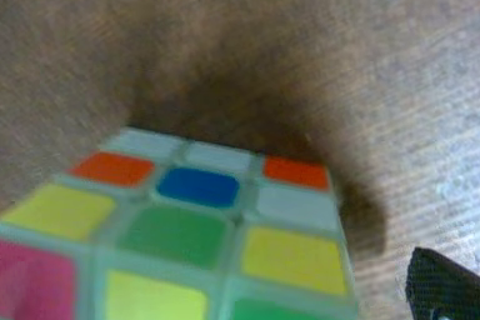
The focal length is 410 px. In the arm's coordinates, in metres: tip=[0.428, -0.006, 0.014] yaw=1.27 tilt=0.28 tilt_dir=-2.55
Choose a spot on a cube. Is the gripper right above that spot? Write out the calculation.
Cube: pixel (183, 251)
Spot straight below the gripper: (209, 225)
Error right in the image ≈ 0.006 m (as if seen from straight overhead; perspective puts the point's pixel left of the landing spot)
Error up in the image ≈ 0.023 m (as if seen from straight overhead; perspective puts the point's pixel below the landing spot)
Image right, in the arm's axes = (cos(yaw), sin(yaw)) = (cos(1.27), sin(1.27)) = (0.296, 0.955)
Image up, in the arm's axes = (-sin(yaw), cos(yaw)) = (-0.955, 0.296)
Move = error right × image right + error up × image up = 0.006 × (0.296, 0.955) + 0.023 × (-0.955, 0.296) = (-0.020, 0.013) m
Target = tip + move = (0.428, -0.006) + (-0.020, 0.013) = (0.408, 0.007) m
Length of the move = √((-0.020)² + 0.013²) = 0.024 m
Lined up (within 0.02 m)? 0.024 ≥ 0.02, so no
